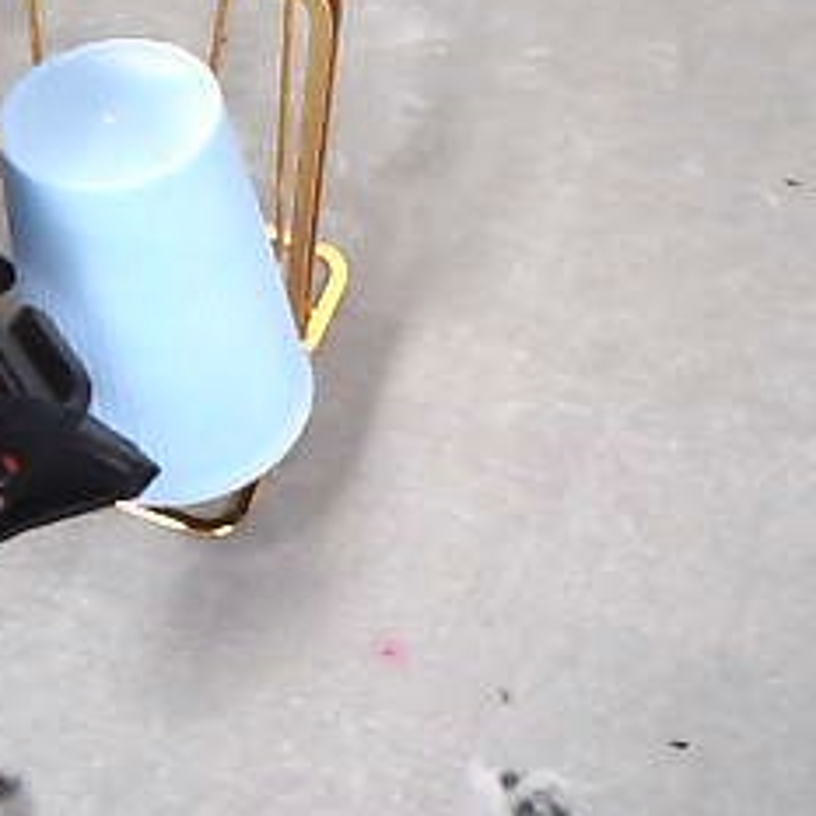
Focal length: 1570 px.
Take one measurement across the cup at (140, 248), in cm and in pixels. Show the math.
Physical span ≈ 13.0 cm
Edge pixels: (75, 52), (224, 497)
Apparent span = √((224 - 75)² + (497 - 52)²) = 469 px
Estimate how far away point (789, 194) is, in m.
0.586
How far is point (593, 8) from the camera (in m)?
0.633
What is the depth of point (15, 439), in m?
0.324
